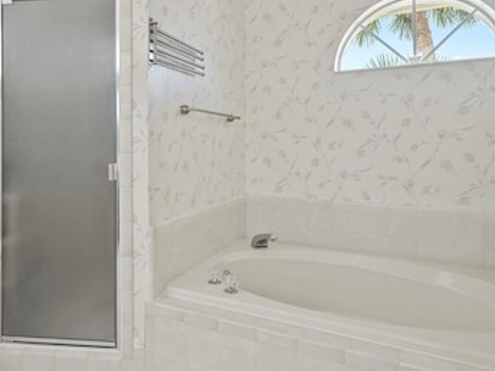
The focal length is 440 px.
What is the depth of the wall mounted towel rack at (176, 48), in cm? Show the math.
Edges: (148, 38), (204, 74)
True size ≈ 31.9 cm
Size in pixels = sqrt((204 - 148)^2 + (74 - 38)^2) = 67 px
Distance from the camera = focal length * true size / size in pixels = 440 * 31.9 / 67 = 209.5 cm
